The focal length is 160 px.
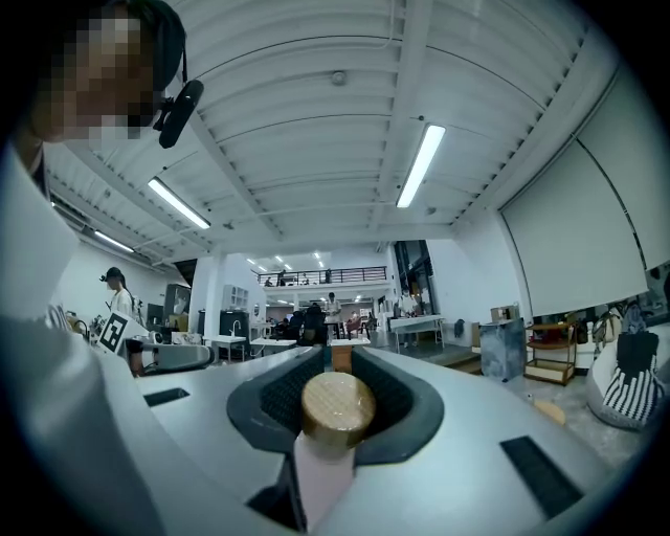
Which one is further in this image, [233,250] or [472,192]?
[233,250]

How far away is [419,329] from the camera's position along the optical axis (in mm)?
3328

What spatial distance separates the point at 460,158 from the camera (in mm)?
1501

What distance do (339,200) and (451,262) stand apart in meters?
3.005

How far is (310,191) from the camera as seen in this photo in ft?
6.949

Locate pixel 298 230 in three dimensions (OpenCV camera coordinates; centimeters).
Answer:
(-82.0, -77.1, 312.1)

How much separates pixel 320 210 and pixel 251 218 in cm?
125.8

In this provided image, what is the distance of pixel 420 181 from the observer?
5.113ft

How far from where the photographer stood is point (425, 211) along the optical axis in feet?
6.947

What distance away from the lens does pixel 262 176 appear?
1.768 metres

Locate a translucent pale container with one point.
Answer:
[319,476]

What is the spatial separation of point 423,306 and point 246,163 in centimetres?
626.5

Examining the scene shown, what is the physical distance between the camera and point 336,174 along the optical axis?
1862mm

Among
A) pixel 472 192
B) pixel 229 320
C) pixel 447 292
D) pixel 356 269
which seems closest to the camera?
pixel 472 192

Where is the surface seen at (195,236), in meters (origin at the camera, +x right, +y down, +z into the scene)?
(-3.161, -0.714, 2.719)

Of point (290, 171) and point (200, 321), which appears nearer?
point (290, 171)

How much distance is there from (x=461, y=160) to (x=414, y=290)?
16.604ft

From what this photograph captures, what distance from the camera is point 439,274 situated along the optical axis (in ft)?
12.714
